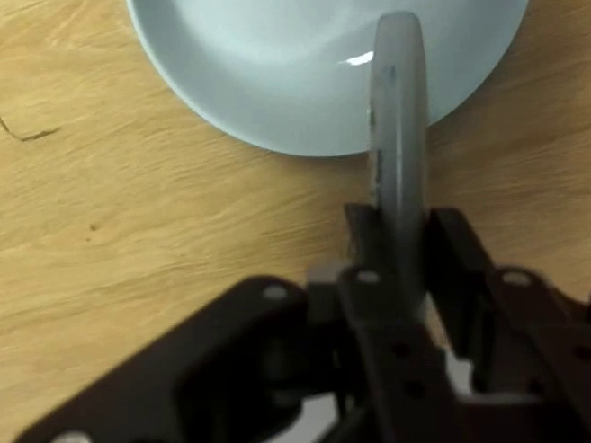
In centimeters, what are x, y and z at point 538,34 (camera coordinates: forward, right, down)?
(36.4, 13.4, -10.3)

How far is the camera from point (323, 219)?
1.388ft

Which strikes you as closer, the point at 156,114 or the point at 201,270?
the point at 156,114

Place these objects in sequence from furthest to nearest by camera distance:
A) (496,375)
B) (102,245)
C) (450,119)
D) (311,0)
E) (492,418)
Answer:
(102,245)
(450,119)
(311,0)
(496,375)
(492,418)

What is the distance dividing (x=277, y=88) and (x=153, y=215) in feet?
0.387

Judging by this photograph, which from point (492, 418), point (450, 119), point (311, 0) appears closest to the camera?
point (492, 418)

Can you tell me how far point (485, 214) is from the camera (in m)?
0.425

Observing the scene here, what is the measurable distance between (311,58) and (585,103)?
0.532ft

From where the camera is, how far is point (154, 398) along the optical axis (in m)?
0.093

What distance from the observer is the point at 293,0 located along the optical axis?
0.352 m

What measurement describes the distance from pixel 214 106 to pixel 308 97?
62mm

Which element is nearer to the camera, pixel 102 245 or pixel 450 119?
pixel 450 119

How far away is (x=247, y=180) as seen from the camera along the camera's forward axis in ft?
1.329

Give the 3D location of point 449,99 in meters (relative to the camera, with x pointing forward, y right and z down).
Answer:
(0.314, 0.073, -0.058)

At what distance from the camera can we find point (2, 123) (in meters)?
0.378

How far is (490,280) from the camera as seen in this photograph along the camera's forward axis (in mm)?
132

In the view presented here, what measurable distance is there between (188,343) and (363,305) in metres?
0.032

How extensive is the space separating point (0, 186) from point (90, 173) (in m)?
0.057

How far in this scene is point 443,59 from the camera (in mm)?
327

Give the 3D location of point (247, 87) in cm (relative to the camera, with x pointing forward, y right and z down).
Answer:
(35.8, -2.6, -7.4)

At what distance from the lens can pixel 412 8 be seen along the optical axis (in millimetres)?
350

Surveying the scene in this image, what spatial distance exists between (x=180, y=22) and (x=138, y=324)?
22.3 cm
